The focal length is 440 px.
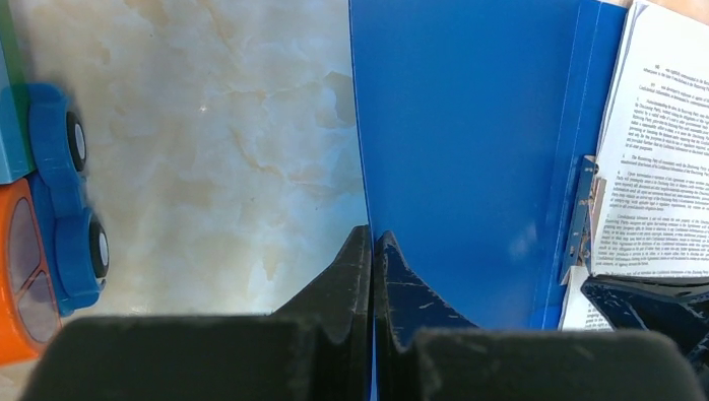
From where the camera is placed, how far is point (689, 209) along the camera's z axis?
1.190ft

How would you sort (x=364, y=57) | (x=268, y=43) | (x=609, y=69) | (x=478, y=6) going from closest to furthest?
(x=268, y=43), (x=364, y=57), (x=478, y=6), (x=609, y=69)

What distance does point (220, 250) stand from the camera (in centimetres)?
23.0

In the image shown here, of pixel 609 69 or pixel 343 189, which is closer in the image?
pixel 343 189

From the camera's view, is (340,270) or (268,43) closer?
(340,270)

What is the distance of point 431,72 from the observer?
25.8 centimetres

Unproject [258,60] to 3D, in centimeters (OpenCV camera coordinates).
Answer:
(-4.7, -6.9, 21.5)

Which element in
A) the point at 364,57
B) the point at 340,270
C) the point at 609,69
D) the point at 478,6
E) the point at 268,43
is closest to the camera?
the point at 340,270

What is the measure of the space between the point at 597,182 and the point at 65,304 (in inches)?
12.93

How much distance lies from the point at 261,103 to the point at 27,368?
164 millimetres

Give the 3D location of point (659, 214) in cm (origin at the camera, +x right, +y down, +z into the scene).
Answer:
(25.3, 1.2, 35.2)

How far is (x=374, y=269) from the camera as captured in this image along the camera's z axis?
10.9cm

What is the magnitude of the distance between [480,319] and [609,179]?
146 millimetres

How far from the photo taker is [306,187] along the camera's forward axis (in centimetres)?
24.0

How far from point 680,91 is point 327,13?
0.961 ft

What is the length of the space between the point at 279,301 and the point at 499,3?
0.222 metres

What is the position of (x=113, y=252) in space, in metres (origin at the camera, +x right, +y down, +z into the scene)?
(-0.114, 0.024, 0.211)

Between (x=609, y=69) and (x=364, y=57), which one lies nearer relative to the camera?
(x=364, y=57)

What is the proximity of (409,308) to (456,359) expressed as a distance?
0.167 ft

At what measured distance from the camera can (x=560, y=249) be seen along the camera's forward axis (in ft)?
1.064

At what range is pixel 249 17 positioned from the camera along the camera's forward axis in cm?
20.9

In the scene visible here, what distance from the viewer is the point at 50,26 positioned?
182mm

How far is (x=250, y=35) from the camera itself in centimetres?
21.1
